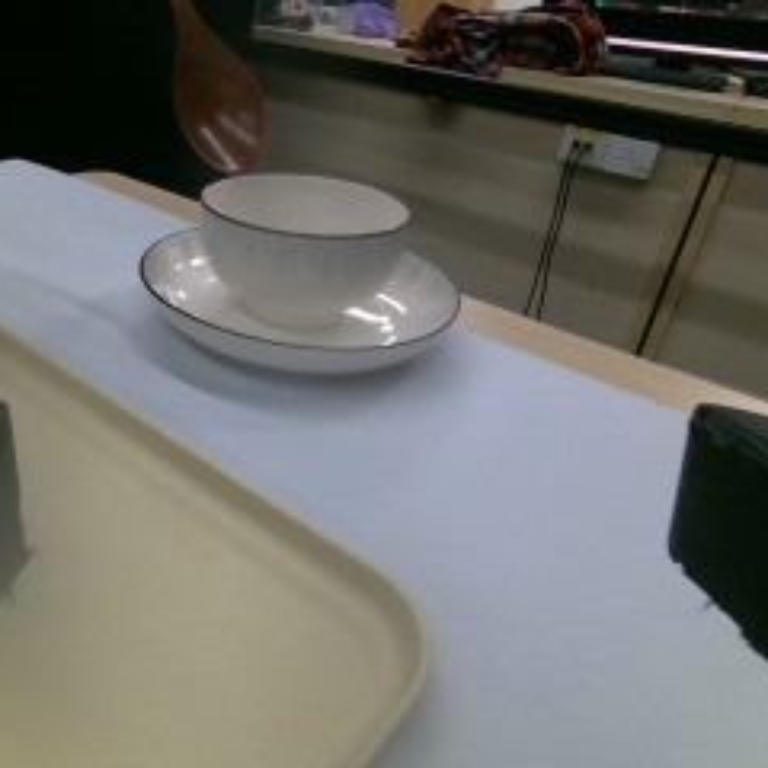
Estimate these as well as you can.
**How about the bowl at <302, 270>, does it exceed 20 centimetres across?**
no

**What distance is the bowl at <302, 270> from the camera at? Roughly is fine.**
Estimated at 34 centimetres.

